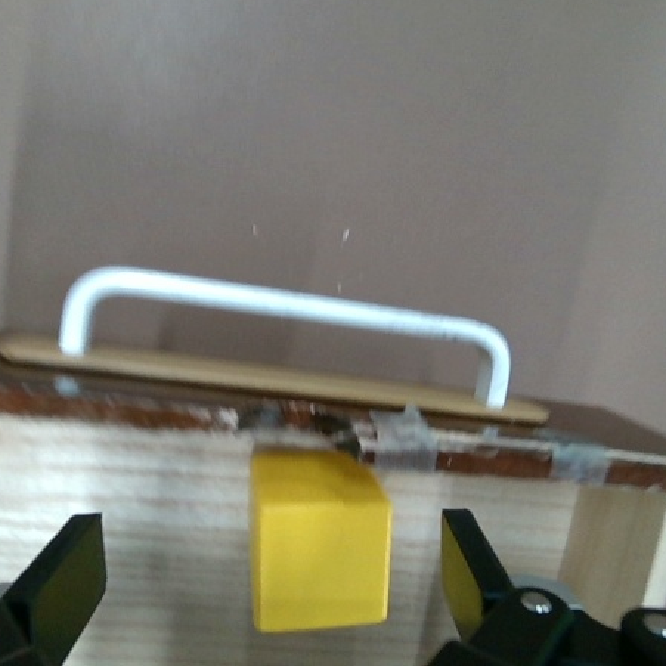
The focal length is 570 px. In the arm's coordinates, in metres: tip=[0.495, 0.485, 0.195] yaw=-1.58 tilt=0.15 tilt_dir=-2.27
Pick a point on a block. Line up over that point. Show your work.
Block: at (321, 539)
Where the gripper would land: (254, 346)
Gap right in the image ≈ 0.016 m
Gap up in the image ≈ -0.023 m
Image right, in the arm's axes = (cos(yaw), sin(yaw)) = (cos(-1.58), sin(-1.58)) = (-0.009, -1.000)
Image up, in the arm's axes = (-sin(yaw), cos(yaw)) = (1.000, -0.009)
Move = gap right · image right + gap up · image up = 0.016 · (-0.009, -1.000) + (-0.023) · (1.000, -0.009) = (-0.023, -0.016) m
Target = tip + move = (0.495, 0.485) + (-0.023, -0.016) = (0.472, 0.469) m
Length of the move = √((-0.023)² + (-0.016)²) = 0.028 m
Already lined up (within 0.02 m)? 0.028 ≥ 0.02, so no
